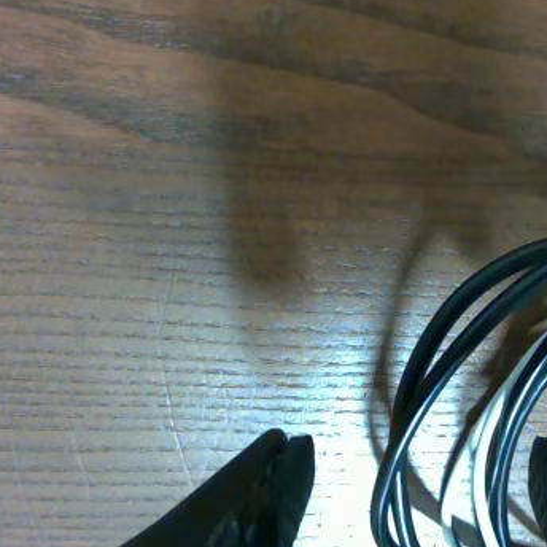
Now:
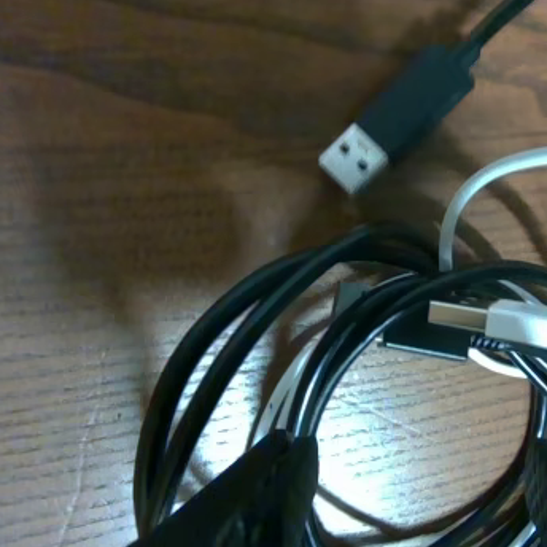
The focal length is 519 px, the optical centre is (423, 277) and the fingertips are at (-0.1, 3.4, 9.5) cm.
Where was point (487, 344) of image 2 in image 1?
out of view
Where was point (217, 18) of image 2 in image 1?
[510, 48]
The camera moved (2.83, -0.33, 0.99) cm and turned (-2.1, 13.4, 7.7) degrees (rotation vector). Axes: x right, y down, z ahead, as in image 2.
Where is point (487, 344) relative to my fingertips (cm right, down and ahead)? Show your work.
Match in image 1: out of view, so can't triangulate
Depth ≈ 12.7 cm
Right of the camera = (x - centre x) * depth / focal length = (487 - 423) * 12.7 / 519 = 1.6 cm
Down from the camera = (y - centre y) * depth / focal length = (344 - 277) * 12.7 / 519 = 1.6 cm
Offset = (right, down, depth) - fingertips = (1.6, 1.6, 12.7) - (-0.1, 3.4, 9.5) = (1.7, -1.8, 3.2) cm
Between the fingers? no
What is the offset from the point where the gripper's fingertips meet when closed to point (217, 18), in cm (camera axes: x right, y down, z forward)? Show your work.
Match in image 1: (510, 48)
Lens distortion: small
With the camera's turn undone = (510, 48) rotated by (2.1, -13.4, -7.7) degrees = (355, 24)
Parallax in x = 355 - 217 = 138 px
Pixels from centre = 355 - 423 = -68 px
Depth = (focal length * move right - pixels from centre * move ahead) / parallax = (519 * 2.83 - (-68) * 0.99) / 138 = (1468.77 - (-67.32)) / 138 = 1536.09 / 138 = 11.1 cm
Right of the camera = (x - centre x) * depth / focal length = (217 - 423) * 11.1 / 519 = -4.4 cm
Down from the camera = (y - centre y) * depth / focal length = (18 - 277) * 11.1 / 519 = -5.5 cm
Offset = (right, down, depth) - fingertips = (-4.4, -5.5, 11.1) - (-0.1, 3.4, 9.5) = (-4.3, -8.9, 1.6) cm
Between the fingers? no
